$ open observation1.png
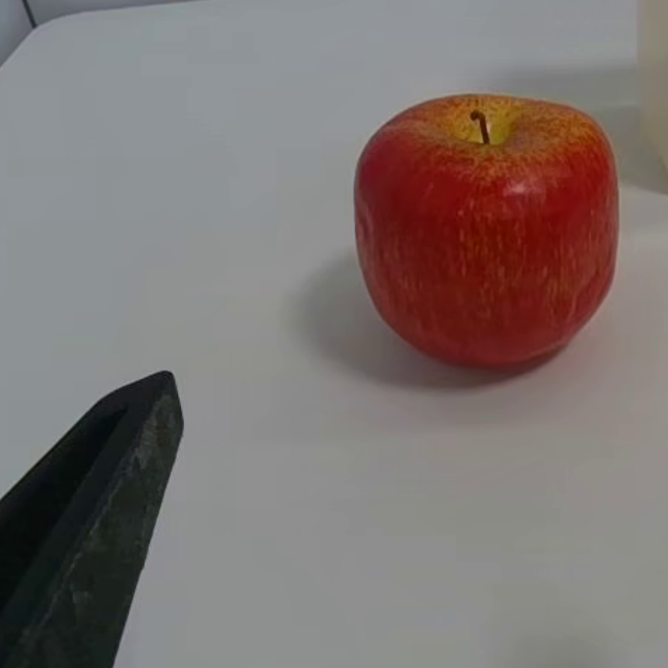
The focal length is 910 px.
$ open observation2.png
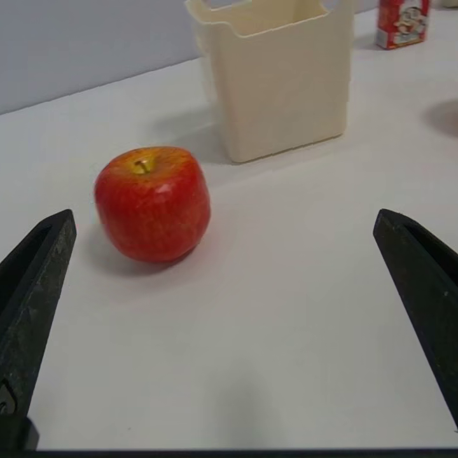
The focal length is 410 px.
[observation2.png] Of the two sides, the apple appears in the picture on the left.
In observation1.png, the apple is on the right.
